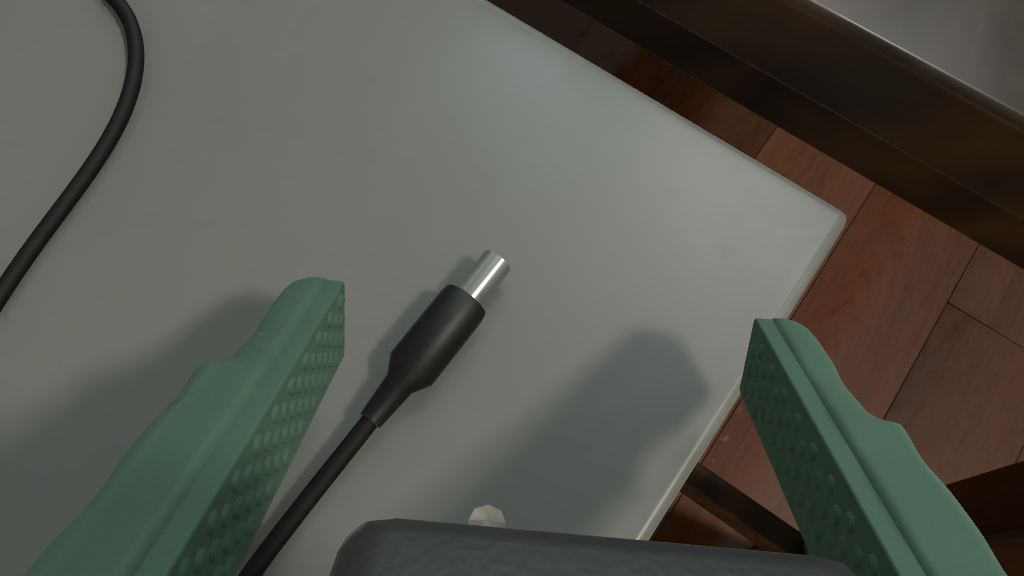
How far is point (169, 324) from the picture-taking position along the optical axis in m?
0.189

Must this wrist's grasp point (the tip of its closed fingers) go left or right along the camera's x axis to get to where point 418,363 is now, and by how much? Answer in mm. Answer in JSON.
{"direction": "left", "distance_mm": 27}

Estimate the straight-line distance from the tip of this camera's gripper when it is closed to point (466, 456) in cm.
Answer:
3.4

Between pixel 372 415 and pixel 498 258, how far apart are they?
44mm

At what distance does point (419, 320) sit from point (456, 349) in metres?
0.010

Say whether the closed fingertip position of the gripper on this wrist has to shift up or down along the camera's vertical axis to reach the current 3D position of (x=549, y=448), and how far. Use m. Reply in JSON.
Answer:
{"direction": "down", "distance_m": 0.025}

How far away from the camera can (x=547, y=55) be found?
22.1 centimetres

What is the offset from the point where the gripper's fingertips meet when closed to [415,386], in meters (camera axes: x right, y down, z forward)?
(-0.027, 0.011, 0.009)

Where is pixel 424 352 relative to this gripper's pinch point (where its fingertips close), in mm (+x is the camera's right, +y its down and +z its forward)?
(-25, 4, 9)

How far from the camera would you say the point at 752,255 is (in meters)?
0.200

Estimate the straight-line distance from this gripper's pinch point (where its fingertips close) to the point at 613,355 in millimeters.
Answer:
28

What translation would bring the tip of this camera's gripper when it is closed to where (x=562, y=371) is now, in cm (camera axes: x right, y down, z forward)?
(0.5, 0.9, 2.0)

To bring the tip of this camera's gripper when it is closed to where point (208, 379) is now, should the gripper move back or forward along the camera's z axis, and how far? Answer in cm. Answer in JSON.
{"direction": "back", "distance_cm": 4.4}

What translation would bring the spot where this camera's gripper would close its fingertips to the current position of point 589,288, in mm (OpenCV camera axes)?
(11, -10, 28)

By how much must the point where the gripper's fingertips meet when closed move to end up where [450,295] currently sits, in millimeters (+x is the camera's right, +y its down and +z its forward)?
(-20, -8, 14)

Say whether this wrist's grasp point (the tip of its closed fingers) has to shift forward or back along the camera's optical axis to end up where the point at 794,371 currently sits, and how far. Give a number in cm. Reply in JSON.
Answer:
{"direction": "back", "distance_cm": 2.5}

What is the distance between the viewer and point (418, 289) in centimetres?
19.4

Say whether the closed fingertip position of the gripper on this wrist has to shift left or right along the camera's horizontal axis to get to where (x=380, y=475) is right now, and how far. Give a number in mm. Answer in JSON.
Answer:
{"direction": "left", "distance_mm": 35}

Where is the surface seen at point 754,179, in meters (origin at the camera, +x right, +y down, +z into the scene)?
(0.061, -0.027, 0.208)
